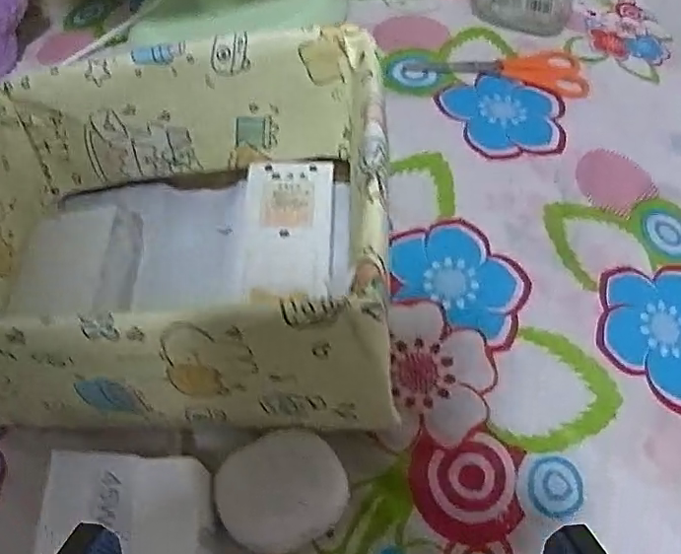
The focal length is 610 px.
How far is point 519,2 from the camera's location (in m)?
0.402

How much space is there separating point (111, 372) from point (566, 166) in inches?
10.83

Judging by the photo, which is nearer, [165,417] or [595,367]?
[165,417]

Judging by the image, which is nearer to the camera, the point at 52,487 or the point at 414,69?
the point at 52,487

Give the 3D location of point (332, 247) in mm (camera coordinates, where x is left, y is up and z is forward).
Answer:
(4, 14, 281)

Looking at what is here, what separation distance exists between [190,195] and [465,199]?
0.496 feet

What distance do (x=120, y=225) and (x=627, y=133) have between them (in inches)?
12.20

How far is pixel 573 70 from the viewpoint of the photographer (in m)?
0.397

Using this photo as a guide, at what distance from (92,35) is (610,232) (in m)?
0.436

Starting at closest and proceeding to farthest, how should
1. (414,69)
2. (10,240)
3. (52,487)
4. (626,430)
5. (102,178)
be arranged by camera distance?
1. (52,487)
2. (626,430)
3. (10,240)
4. (102,178)
5. (414,69)

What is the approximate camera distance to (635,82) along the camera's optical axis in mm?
392

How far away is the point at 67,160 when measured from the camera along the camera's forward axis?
1.014 ft

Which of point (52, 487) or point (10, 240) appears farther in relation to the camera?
point (10, 240)

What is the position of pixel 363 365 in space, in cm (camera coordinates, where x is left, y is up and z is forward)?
(-0.7, -2.8, 19.3)

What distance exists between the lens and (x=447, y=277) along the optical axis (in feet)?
0.979

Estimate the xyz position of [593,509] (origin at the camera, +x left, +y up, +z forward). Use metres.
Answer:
(-0.108, -0.095, 0.227)

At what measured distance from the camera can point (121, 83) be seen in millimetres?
272

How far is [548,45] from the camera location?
16.45 inches

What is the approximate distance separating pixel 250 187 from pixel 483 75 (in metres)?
0.194

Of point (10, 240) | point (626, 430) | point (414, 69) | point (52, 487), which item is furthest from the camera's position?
point (414, 69)

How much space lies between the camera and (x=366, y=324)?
0.584 feet

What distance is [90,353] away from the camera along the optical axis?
7.36 inches

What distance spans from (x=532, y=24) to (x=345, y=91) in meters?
0.221
